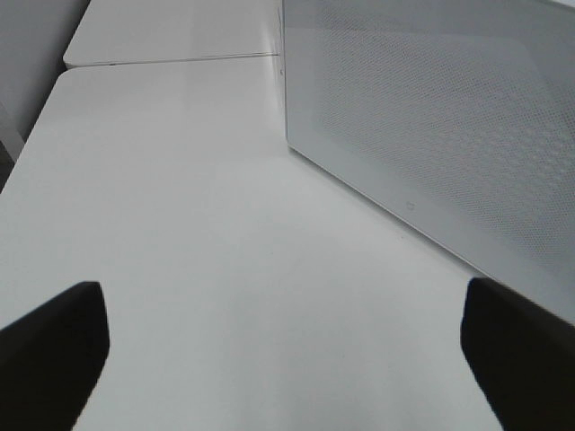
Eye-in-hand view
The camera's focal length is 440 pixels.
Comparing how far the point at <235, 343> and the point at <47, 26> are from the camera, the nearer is the point at <235, 343>.
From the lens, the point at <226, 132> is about 568 mm away.
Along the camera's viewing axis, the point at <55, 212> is 491 mm out.
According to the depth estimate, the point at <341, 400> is 341 mm from the camera.
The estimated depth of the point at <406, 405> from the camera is 336 mm.
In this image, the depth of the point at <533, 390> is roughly 92 mm.
